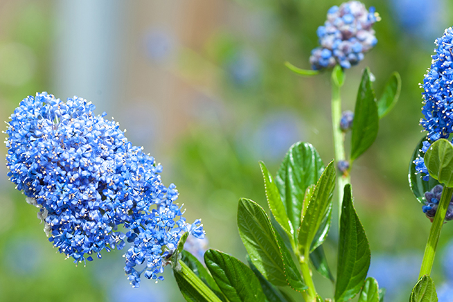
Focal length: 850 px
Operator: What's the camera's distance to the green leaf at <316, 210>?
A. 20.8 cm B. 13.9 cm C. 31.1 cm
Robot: A.
